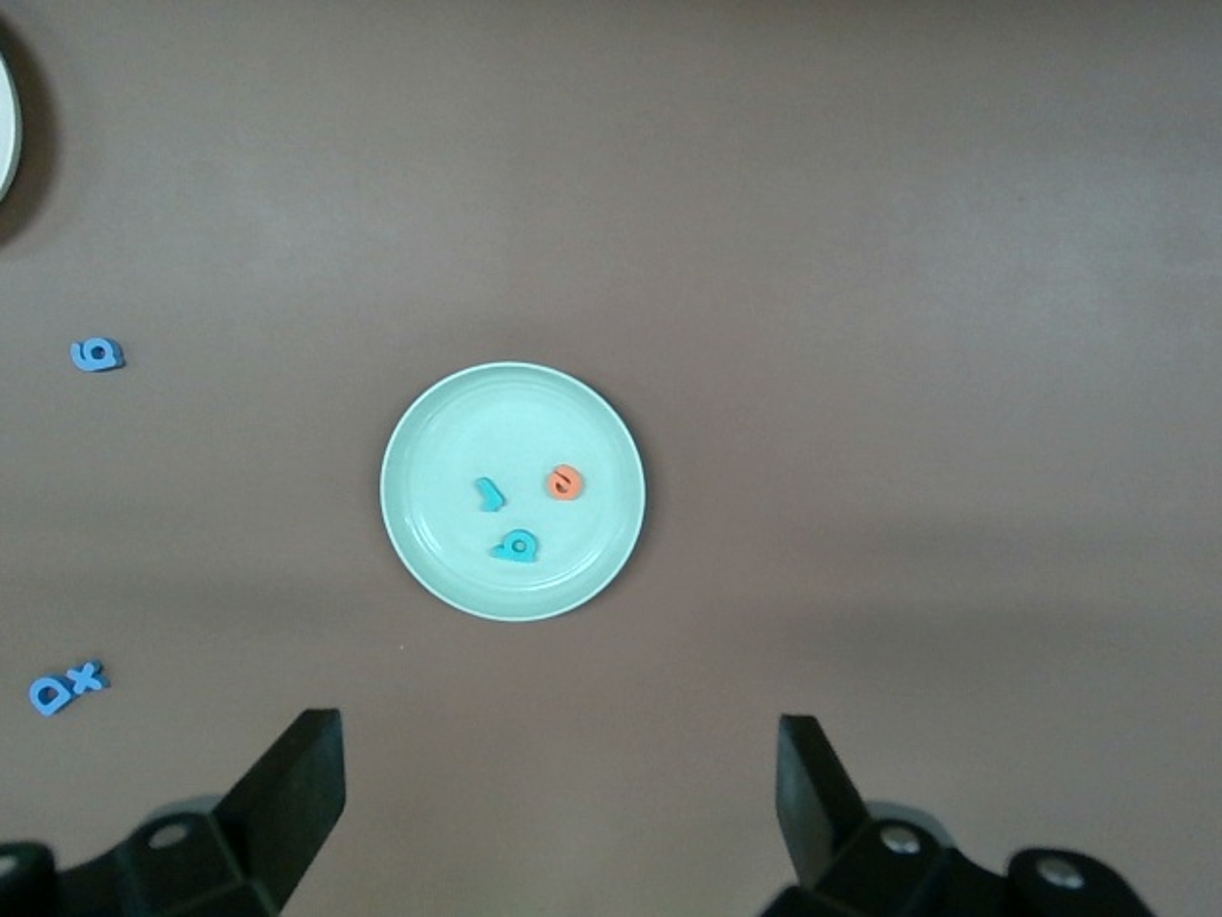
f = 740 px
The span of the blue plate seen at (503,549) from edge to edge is 19.9 centimetres.
